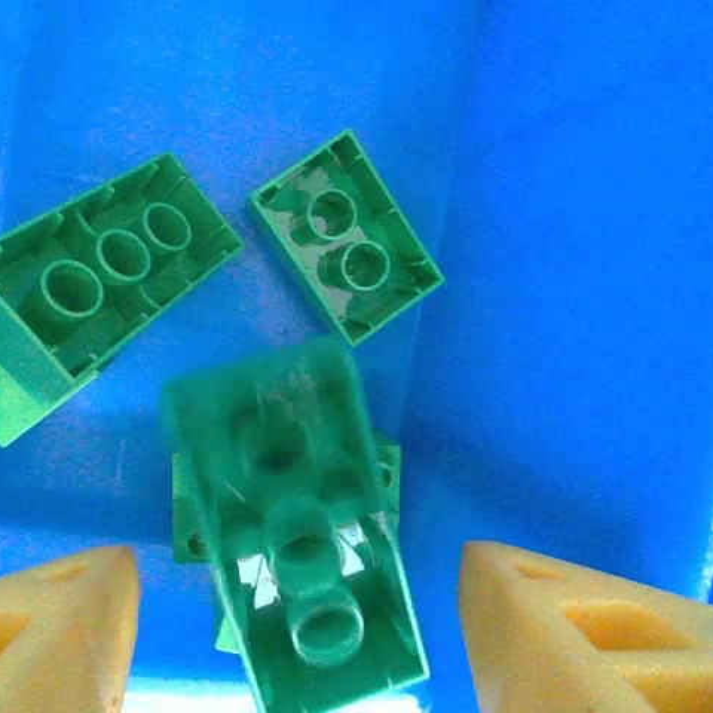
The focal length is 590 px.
Which way should the camera turn, right or left, for the blue bin near <563, 147> to leave the frame before whatever is at the centre of the current view does?
Answer: left
If a marble started at the blue bin near <563, 147> and rolled straight toward the right edge of the photo, would it cross the photo's centre line?
Answer: no
